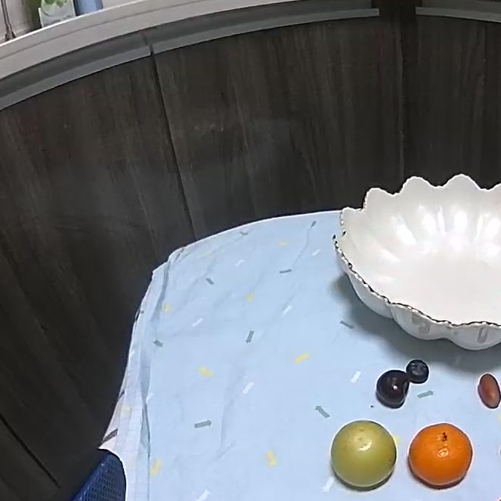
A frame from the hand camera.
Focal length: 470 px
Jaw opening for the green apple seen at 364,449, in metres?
Something like 0.046 metres.
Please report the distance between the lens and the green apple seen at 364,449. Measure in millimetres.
That's 310 millimetres.
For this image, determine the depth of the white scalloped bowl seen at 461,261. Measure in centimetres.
Its depth is about 52.8 centimetres.
